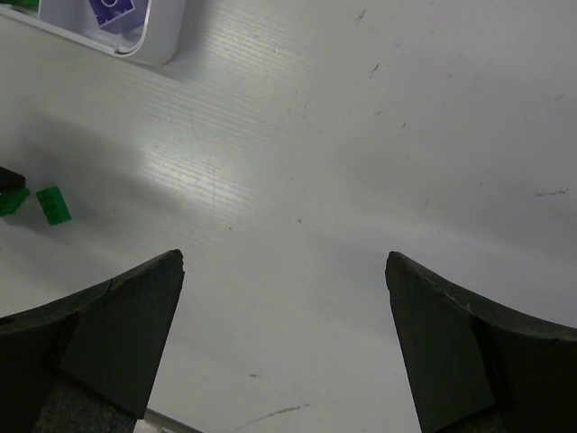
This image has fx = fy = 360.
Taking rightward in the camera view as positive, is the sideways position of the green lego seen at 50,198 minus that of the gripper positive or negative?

negative

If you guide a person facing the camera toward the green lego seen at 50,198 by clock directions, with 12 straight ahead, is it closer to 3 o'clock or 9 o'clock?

3 o'clock

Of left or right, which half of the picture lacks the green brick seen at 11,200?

right

